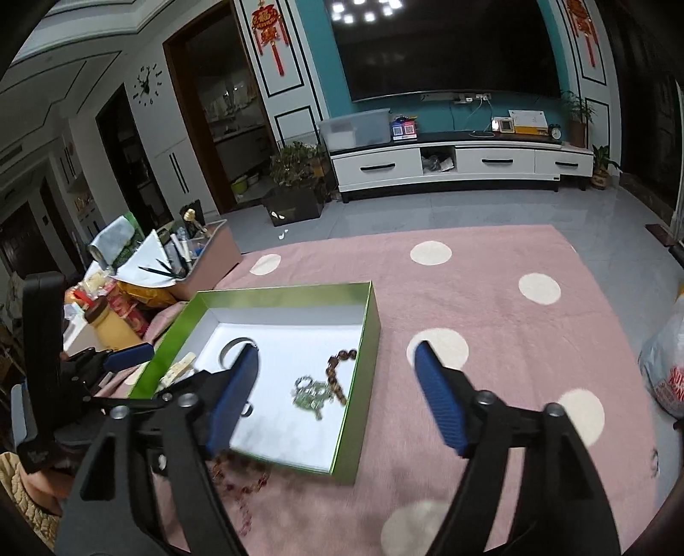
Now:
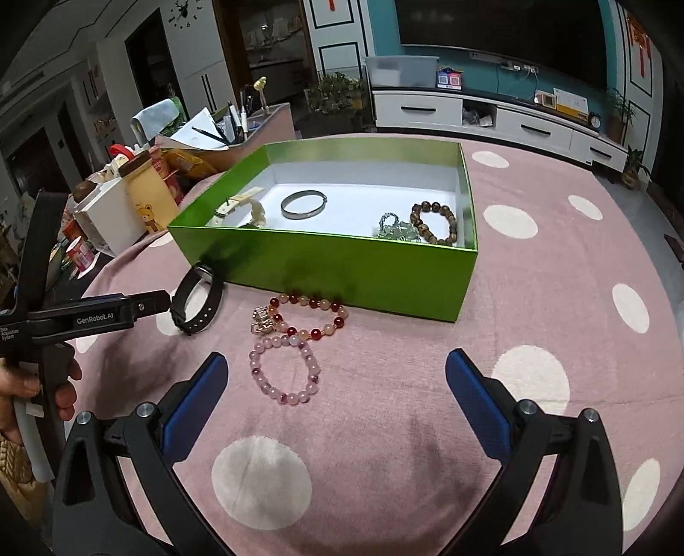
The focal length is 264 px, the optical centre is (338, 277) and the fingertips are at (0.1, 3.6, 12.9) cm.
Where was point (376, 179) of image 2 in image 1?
[301, 321]
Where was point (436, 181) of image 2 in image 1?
[357, 318]
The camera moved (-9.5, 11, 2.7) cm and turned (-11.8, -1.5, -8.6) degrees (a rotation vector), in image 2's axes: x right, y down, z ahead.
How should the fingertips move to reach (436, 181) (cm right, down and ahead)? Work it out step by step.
Same point in image 1: (357, 318)
Lens distortion: too large to triangulate
Estimated depth ≈ 30.5 cm
Right of the camera ≈ 12.6 cm
Down from the camera ≈ -12.2 cm
Offset = (right, down, depth) - fingertips = (12.6, -12.2, 30.5) - (0.1, 3.6, 12.9) = (12.5, -15.8, 17.6) cm
If I closed now, would that point be between the fingertips? no
